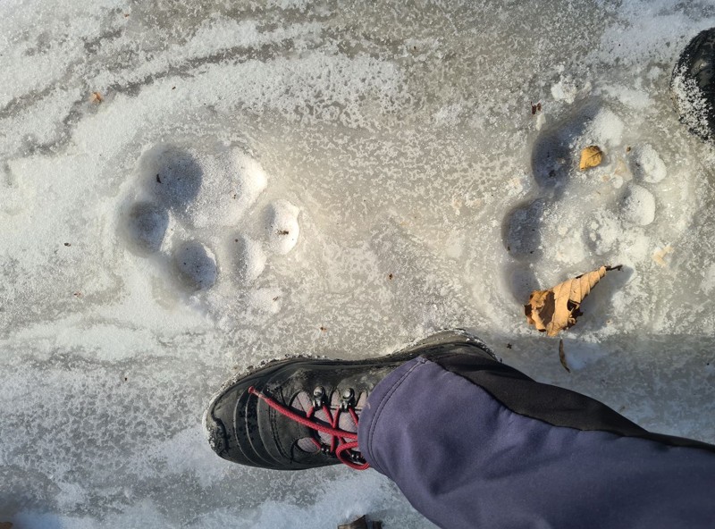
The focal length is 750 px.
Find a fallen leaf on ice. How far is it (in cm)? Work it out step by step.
Position in the image: (561, 302)
Endpoints: (530, 324), (619, 265)
Size in the image = √((619 - 530)² + (324 - 265)²) = 107 px
Physical size ≈ 10.4 cm
Distance = focal length × physical size / size in the image = 750 × 10.4 / 107 = 72.9 cm
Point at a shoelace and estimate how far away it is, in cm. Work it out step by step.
Position in the image: (331, 430)
Endpoints: (251, 386), (369, 465)
Size in the image = √((369 - 251)² + (465 - 386)²) = 142 px
Physical size ≈ 13.6 cm
Distance = focal length × physical size / size in the image = 750 × 13.6 / 142 = 71.8 cm
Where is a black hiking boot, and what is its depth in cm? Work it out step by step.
Position in the image: (308, 406)
Endpoints: (209, 443), (480, 341)
Size in the image = √((480 - 209)² + (443 - 341)²) = 290 px
Physical size ≈ 28.3 cm
Distance = focal length × physical size / size in the image = 750 × 28.3 / 290 = 73.2 cm
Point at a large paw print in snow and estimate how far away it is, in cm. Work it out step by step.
Position in the image: (587, 202)
Endpoints: (516, 297), (639, 132)
Size in the image = √((639 - 516)² + (297 - 132)²) = 206 px
Physical size ≈ 20.0 cm
Distance = focal length × physical size / size in the image = 750 × 20.0 / 206 = 72.8 cm
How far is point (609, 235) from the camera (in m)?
0.729
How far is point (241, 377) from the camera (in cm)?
74.9
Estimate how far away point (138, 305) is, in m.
0.749
